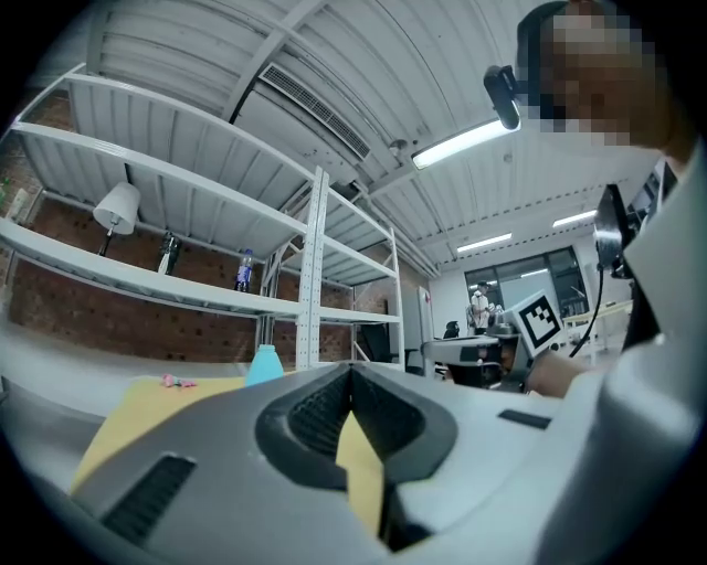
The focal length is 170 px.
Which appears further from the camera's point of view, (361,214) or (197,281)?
(361,214)

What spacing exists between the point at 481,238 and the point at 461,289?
1.66 meters

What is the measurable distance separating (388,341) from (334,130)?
251.7cm

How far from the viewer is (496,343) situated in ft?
0.52

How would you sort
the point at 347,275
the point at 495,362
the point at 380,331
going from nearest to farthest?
the point at 495,362
the point at 347,275
the point at 380,331

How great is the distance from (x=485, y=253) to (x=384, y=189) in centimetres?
414.0

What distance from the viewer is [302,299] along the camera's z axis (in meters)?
0.74

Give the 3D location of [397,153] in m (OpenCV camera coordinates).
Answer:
(0.435, -1.241, 1.355)

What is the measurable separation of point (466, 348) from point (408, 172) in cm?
222.7

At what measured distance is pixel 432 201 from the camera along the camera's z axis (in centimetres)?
244.8

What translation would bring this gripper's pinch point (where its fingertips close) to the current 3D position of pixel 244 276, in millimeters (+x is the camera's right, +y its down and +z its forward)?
(-482, -77, 552)

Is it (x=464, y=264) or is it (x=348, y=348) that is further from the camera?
(x=464, y=264)

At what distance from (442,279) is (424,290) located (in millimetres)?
2985

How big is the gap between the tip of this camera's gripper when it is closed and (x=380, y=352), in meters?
1.93

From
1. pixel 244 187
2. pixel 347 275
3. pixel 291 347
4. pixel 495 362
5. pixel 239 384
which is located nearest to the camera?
pixel 495 362

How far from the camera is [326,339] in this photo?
1.61 m

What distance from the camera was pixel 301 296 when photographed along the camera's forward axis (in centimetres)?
74.8

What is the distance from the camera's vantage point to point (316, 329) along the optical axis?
77.2 cm

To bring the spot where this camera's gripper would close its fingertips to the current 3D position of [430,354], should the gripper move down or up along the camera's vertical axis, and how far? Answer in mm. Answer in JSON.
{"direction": "down", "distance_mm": 38}

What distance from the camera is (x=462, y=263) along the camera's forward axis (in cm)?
453.7

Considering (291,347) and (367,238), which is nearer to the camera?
(291,347)

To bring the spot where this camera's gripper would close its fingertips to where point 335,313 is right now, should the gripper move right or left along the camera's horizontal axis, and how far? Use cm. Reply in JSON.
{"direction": "left", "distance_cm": 10.0}

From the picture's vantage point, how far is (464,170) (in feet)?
5.90

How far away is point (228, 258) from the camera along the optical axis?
41.70 inches

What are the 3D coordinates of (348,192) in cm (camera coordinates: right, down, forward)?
(-5.0, -120.3, 208.6)

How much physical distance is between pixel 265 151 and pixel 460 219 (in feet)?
10.98

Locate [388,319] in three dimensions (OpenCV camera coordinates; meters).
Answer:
(0.289, 0.304, 1.302)
